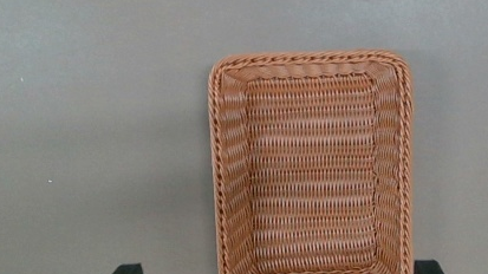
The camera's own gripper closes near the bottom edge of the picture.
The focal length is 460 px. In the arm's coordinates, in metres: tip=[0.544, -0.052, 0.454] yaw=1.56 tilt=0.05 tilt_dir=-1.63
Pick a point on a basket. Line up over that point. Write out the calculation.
Basket: pixel (311, 125)
Where the gripper would land: (315, 110)
Offset right in the image ≈ -0.005 m
Offset up in the image ≈ -0.021 m
Image right, in the arm's axes = (cos(yaw), sin(yaw)) = (cos(1.56), sin(1.56)) = (0.011, 1.000)
Image up, in the arm's axes = (-sin(yaw), cos(yaw)) = (-1.000, 0.011)
Move = offset right × image right + offset up × image up = -0.005 × (0.011, 1.000) + (-0.021) × (-1.000, 0.011) = (0.021, -0.005) m
Goal = tip + move = (0.544, -0.052) + (0.021, -0.005) = (0.565, -0.057) m
Distance to move = √(0.021² + (-0.005)²) = 0.022 m
Lined up to begin with (within 0.02 m)? 0.022 ≥ 0.02, so no
